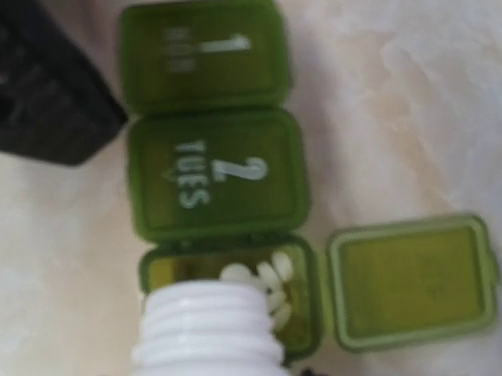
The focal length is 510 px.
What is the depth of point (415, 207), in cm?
14.4
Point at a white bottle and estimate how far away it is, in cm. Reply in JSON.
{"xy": [204, 328], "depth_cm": 8.5}
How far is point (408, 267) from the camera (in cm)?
11.9
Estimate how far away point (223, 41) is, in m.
0.129
